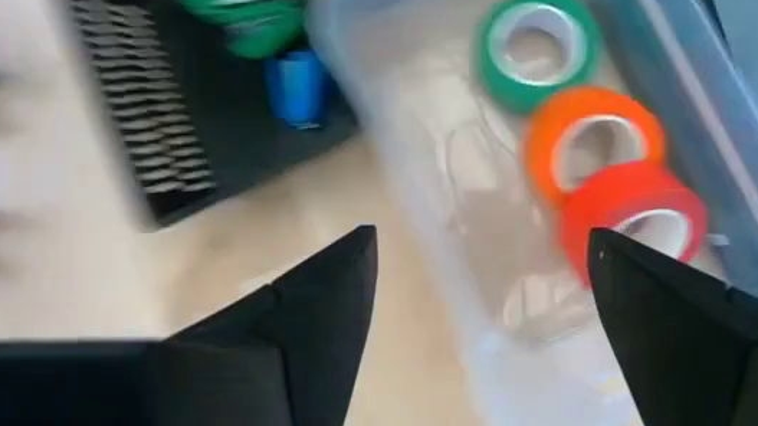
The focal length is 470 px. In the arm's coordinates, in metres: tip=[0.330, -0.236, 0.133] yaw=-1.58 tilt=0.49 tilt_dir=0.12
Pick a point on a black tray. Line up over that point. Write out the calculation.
Black tray: pixel (130, 82)
Where the gripper would land: (482, 237)
Offset right in the picture ~ -0.179 m
Offset up in the picture ~ 0.077 m
Picture right, in the arm's axes = (cos(yaw), sin(yaw)) = (cos(-1.58), sin(-1.58)) = (-0.009, -1.000)
Picture up, in the arm's axes = (-sin(yaw), cos(yaw)) = (1.000, -0.009)
Move = offset right * picture right + offset up * picture up = -0.179 * (-0.009, -1.000) + 0.077 * (1.000, -0.009) = (0.079, 0.178) m
New position = tip + move = (0.330, -0.236) + (0.079, 0.178) = (0.409, -0.058) m
Length of the move = sqrt(0.079**2 + 0.178**2) = 0.195 m
Lined up before the move (within 0.02 m)? 0.195 >= 0.02, so no
